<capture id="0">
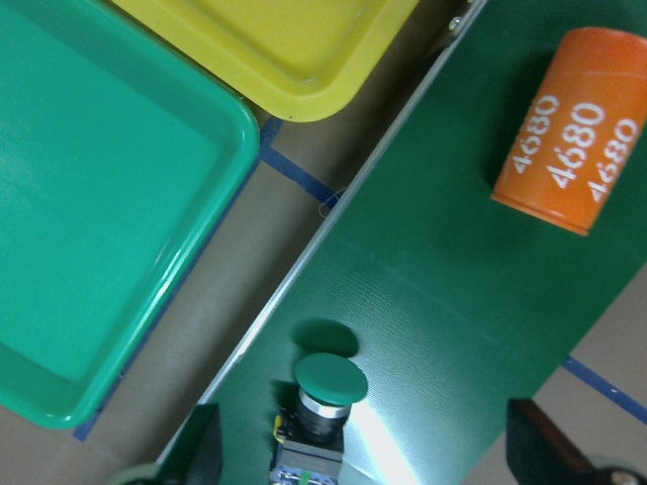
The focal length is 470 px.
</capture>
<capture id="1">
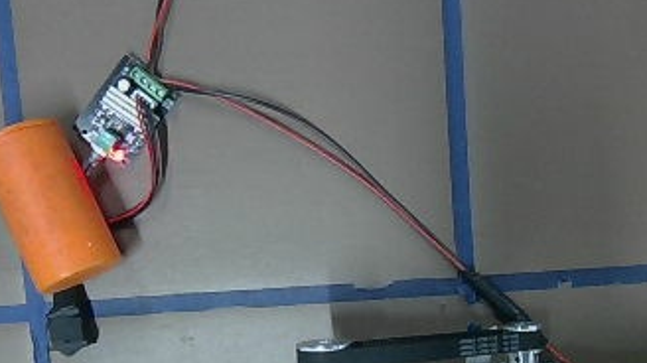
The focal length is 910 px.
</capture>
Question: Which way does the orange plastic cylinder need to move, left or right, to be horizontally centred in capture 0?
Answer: left

